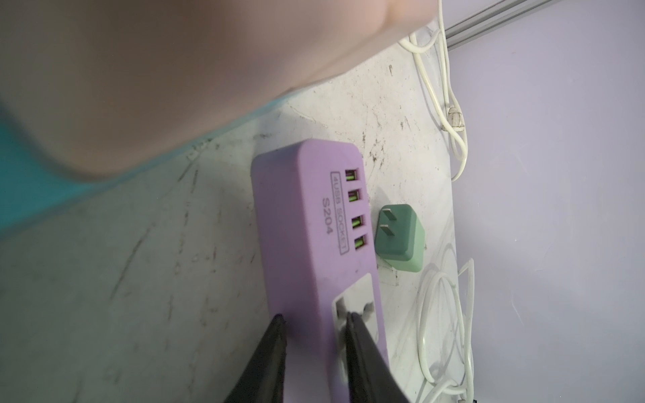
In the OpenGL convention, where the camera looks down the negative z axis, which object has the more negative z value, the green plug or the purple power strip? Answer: the green plug
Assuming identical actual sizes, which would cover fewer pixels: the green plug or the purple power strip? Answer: the green plug
